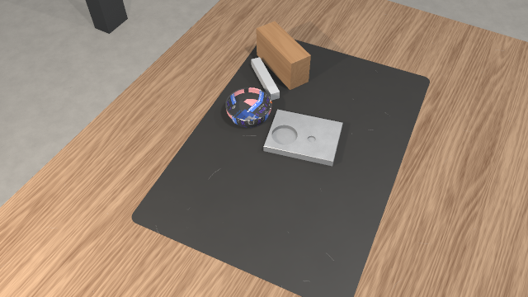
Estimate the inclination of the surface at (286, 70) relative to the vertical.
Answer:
0 degrees
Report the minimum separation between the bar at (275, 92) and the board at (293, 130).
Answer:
36 millimeters
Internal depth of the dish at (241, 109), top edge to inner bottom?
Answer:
21 millimeters
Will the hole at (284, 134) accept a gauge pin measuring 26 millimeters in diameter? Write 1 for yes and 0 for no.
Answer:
1
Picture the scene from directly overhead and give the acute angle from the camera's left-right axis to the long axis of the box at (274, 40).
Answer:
58 degrees
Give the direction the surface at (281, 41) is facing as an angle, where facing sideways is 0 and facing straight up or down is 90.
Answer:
90 degrees
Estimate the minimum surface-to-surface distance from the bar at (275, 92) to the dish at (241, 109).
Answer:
9 millimeters
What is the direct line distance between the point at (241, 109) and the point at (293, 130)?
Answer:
107 millimeters
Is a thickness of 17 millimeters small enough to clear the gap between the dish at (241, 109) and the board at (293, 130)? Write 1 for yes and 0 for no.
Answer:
0
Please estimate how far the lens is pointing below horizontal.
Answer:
51 degrees
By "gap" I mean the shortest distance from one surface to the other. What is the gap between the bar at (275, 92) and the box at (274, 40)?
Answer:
8 millimeters
